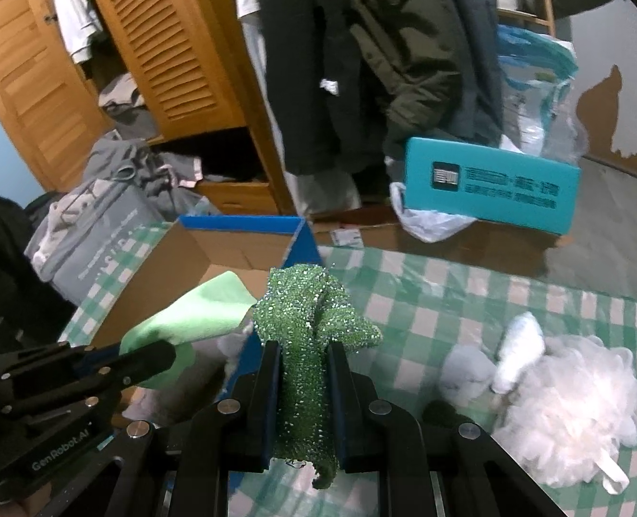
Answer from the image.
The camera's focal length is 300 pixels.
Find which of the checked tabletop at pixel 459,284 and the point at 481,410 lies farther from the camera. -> The checked tabletop at pixel 459,284
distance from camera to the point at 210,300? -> 16.0 cm
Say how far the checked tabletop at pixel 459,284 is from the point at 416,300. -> 6.0 cm
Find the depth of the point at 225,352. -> 31.7 cm
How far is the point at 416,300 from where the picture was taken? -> 34.8 cm
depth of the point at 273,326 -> 12.1 cm
